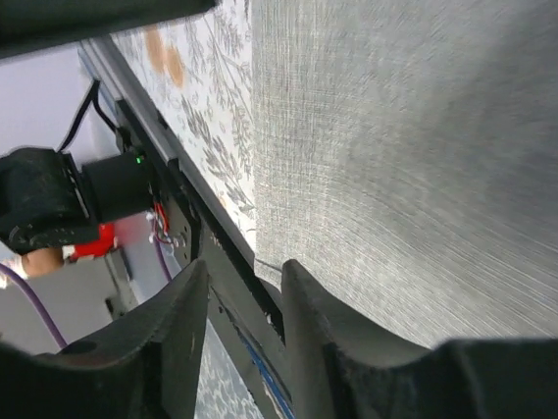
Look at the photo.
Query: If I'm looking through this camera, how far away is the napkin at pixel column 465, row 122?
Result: 12.6cm
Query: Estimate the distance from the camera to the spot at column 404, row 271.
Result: 16.6cm
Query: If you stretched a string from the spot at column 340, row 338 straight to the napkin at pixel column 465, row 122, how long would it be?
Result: 8.0cm
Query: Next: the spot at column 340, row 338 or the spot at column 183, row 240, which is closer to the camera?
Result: the spot at column 340, row 338
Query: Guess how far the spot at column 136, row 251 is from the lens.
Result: 69.1cm
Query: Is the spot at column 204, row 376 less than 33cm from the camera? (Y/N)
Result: N
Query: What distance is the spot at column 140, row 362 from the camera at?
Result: 5.9cm
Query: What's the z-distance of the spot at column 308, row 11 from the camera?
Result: 16.6cm
